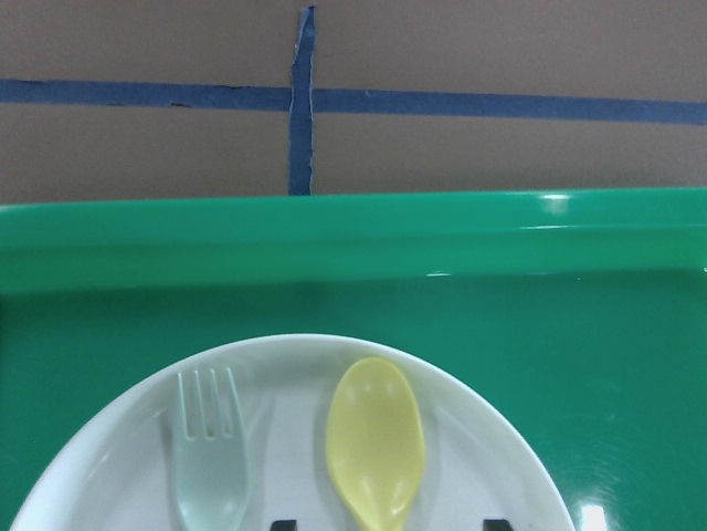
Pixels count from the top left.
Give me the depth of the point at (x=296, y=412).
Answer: Approx. 18.5 cm
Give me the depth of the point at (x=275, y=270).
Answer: Approx. 18.8 cm
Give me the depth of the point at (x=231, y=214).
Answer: Approx. 16.6 cm
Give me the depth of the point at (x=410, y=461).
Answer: Approx. 17.9 cm
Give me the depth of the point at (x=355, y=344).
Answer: Approx. 18.0 cm
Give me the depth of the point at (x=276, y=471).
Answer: Approx. 18.2 cm
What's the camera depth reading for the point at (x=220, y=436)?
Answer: Approx. 17.9 cm
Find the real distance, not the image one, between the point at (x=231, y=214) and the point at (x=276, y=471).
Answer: Approx. 9.2 cm
